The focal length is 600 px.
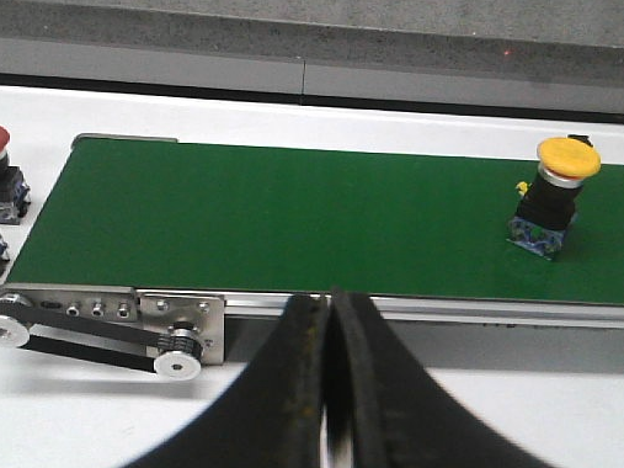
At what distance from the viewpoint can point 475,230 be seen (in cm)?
41.7

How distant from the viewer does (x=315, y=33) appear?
589mm

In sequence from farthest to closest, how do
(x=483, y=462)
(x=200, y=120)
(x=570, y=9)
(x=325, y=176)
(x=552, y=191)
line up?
1. (x=570, y=9)
2. (x=200, y=120)
3. (x=325, y=176)
4. (x=552, y=191)
5. (x=483, y=462)

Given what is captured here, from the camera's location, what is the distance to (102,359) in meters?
0.370

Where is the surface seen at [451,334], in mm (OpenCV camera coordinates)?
(100, 72, 439)

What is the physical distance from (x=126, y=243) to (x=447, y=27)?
391 mm

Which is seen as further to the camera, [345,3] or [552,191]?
[345,3]

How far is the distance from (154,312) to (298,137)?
0.284m

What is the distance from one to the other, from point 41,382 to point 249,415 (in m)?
0.360

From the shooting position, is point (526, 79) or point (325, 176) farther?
point (526, 79)

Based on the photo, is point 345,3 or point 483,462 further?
point 345,3

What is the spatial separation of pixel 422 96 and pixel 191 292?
0.386 metres

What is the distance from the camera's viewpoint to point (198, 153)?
0.461 m

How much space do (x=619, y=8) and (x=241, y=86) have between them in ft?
1.439

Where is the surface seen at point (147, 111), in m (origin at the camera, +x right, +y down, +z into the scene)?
(-0.169, -0.126, 0.618)

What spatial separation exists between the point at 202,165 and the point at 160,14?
0.217 meters

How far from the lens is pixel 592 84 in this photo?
62.3 cm

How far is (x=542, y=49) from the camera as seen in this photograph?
1.946 ft

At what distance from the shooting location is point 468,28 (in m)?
0.597

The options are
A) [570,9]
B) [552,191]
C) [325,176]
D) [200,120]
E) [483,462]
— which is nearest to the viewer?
[483,462]

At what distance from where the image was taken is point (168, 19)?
583 mm

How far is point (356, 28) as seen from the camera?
1.914ft

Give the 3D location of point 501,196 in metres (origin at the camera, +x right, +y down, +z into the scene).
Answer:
(0.141, -0.028, 0.446)
